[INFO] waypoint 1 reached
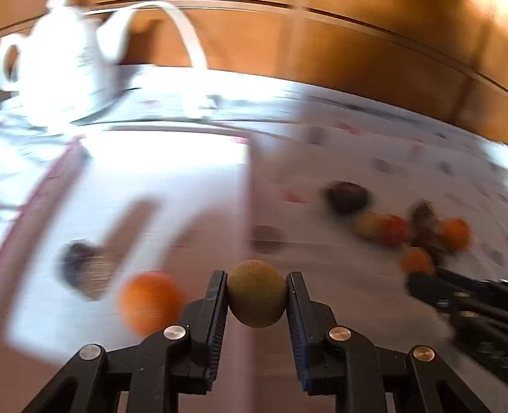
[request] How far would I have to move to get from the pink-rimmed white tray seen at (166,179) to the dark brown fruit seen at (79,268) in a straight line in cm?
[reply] 13.6
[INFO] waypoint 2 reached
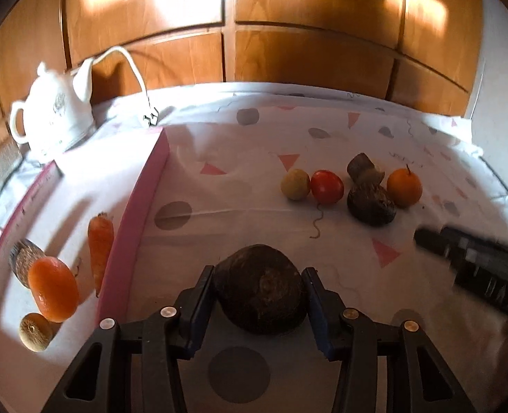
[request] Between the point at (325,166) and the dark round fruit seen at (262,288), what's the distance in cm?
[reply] 16.6
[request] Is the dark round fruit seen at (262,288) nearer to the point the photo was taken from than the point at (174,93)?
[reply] yes
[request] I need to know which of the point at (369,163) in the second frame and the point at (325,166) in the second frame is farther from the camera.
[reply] point at (325,166) in the second frame
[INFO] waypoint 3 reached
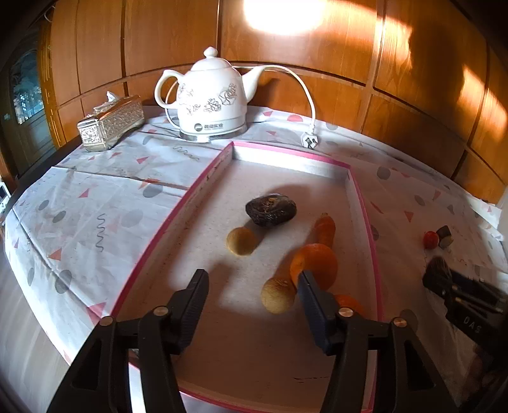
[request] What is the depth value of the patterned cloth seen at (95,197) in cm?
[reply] 23.3
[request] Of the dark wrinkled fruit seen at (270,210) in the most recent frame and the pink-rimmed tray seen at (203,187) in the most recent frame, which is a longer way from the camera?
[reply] pink-rimmed tray
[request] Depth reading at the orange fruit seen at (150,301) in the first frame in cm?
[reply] 13.6
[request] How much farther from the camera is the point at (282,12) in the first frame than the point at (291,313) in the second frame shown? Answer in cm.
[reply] 29.3
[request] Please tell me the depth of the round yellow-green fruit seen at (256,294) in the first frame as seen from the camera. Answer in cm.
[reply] 10.5
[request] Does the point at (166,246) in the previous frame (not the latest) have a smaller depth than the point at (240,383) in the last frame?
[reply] no
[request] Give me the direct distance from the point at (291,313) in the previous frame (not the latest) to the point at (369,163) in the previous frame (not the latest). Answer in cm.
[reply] 15.6
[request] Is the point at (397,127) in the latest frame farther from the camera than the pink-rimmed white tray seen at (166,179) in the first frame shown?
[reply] yes
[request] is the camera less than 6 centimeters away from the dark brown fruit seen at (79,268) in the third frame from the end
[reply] no
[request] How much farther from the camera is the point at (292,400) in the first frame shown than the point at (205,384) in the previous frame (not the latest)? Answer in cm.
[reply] 6.3
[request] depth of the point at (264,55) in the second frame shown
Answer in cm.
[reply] 34.7
